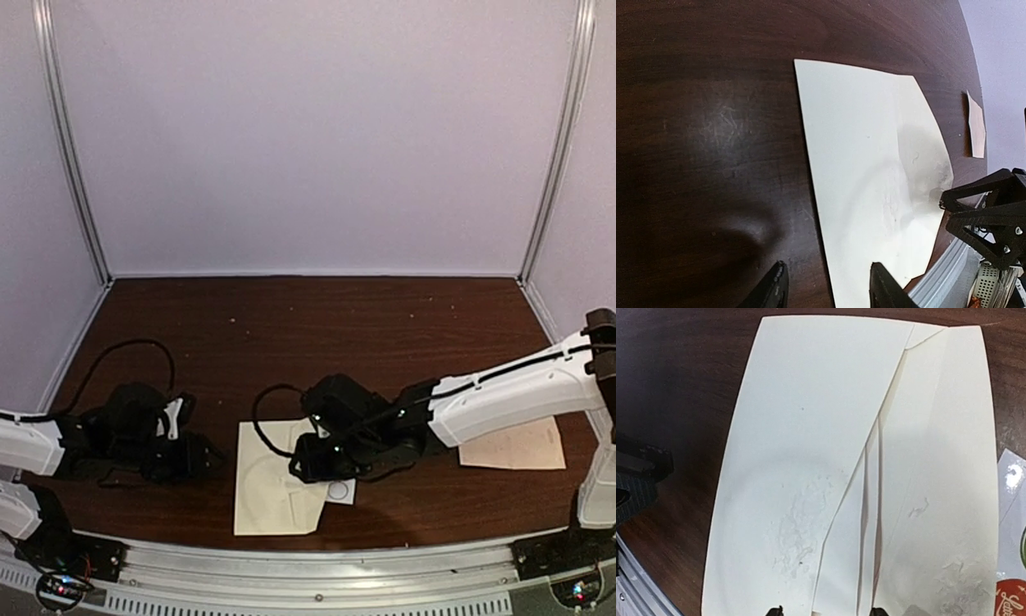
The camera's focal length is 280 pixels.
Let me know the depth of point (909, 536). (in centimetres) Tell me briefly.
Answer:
11.3 centimetres.
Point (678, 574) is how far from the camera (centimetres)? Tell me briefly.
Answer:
19.8 centimetres from the camera.
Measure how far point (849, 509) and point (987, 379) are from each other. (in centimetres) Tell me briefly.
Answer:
Around 8.3 centimetres, point to point.
